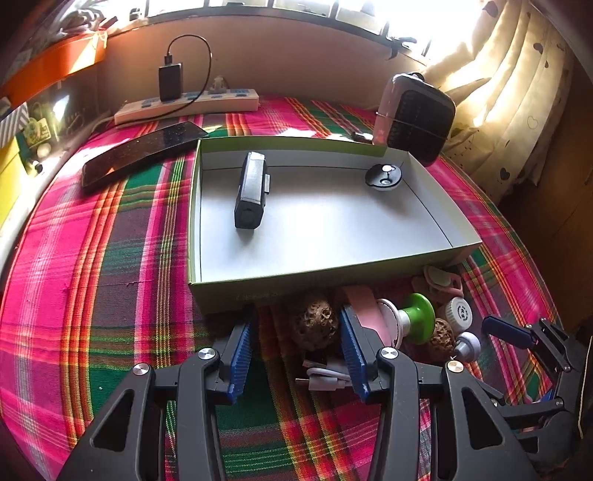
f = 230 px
Seen in the photo, is the white power strip positioned left or right of the shallow green-walled box at (328, 231)? -> left
Does the brown wrinkled walnut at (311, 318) measure narrower than 0.054 m? -> yes
On screen, is the brown wrinkled walnut positioned down or up compared with the shallow green-walled box at (328, 231)? -> down
Find the white power strip in the image. Is the phone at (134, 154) to the right or left of it? -> left
Compared with the brown wrinkled walnut, which side is the phone on in the image, left or right? -> left
Using the shallow green-walled box at (328, 231) as the baseline, is the brown wrinkled walnut farther from the camera or closer to it? -> closer
